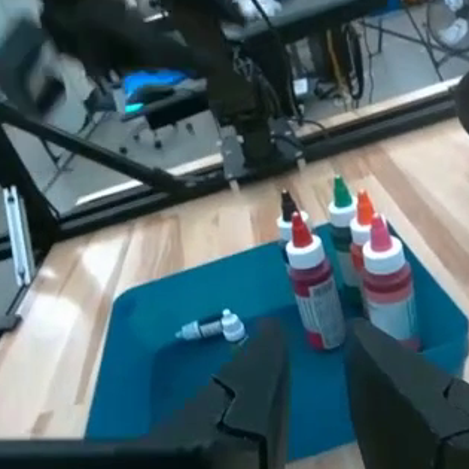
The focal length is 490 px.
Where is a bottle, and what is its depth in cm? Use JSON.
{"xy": [389, 279], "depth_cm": 33.0}
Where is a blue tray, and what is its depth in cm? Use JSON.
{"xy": [157, 368], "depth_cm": 44.6}
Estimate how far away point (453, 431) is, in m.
0.059
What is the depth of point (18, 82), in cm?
23.5
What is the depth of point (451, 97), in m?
0.765
